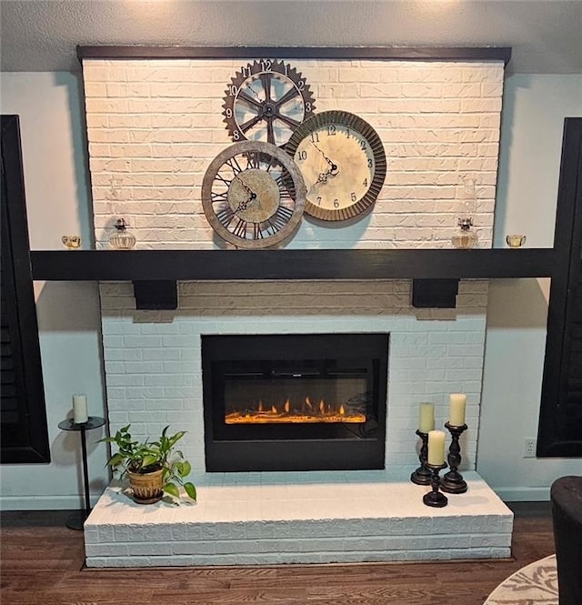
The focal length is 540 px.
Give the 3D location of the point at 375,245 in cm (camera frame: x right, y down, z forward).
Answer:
(41, -28, 267)

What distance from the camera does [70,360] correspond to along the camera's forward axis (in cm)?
290

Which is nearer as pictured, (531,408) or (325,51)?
(325,51)

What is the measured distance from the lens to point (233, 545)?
249 cm

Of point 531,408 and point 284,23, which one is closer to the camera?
point 284,23

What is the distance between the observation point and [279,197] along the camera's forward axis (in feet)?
8.38

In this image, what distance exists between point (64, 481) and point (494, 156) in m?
2.84

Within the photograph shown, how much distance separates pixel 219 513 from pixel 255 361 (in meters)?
0.77

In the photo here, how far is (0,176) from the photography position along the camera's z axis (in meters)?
2.71

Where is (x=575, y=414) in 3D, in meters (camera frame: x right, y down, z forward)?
(1.57, 0.62, 2.99)

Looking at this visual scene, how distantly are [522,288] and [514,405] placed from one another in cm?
65

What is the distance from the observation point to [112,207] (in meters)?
2.61

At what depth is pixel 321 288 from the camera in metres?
2.76

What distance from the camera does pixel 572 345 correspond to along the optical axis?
2.93m

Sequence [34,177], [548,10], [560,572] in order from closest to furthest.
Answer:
[560,572] → [548,10] → [34,177]

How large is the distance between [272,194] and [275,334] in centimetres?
72

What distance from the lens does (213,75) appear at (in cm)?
252

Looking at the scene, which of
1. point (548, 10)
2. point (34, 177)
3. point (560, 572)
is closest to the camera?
point (560, 572)

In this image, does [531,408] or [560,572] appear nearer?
[560,572]

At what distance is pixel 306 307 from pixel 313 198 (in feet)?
1.82

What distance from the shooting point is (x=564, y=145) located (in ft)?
9.09

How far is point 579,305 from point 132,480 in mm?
2450

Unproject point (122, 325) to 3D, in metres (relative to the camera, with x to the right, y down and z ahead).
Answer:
(-0.85, 0.12, 2.75)
